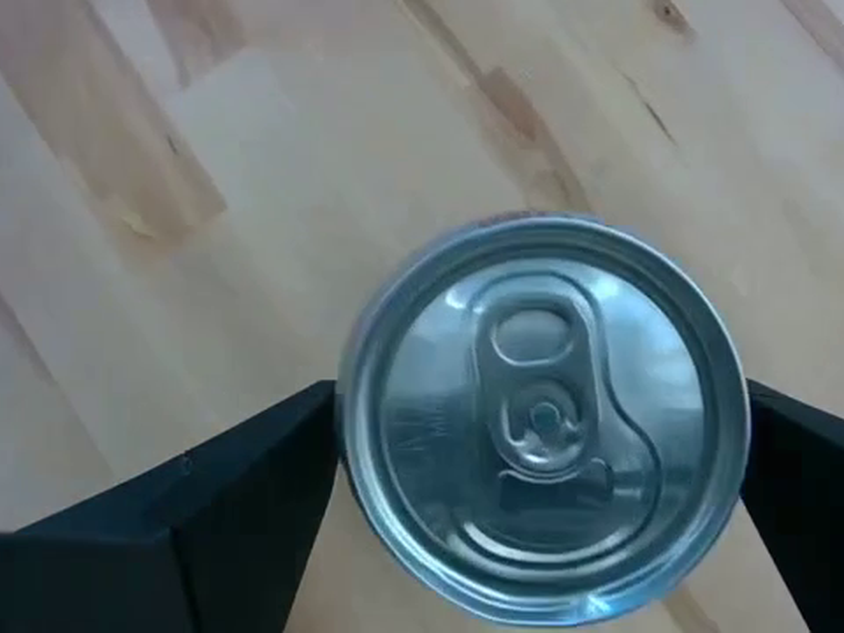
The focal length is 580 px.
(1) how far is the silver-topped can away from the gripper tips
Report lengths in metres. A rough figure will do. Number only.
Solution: 0.02
